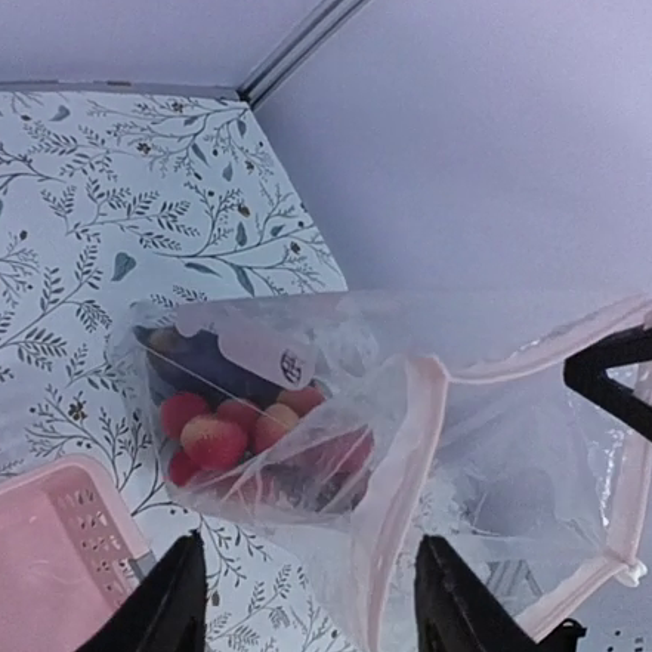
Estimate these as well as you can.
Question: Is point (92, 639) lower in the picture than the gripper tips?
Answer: Yes.

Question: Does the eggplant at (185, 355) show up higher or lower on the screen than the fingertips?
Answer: Higher.

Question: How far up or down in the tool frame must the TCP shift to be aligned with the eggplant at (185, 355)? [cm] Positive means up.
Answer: -11

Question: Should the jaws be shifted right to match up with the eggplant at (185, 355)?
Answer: No.

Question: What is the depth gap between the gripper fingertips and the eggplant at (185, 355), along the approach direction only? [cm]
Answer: 26

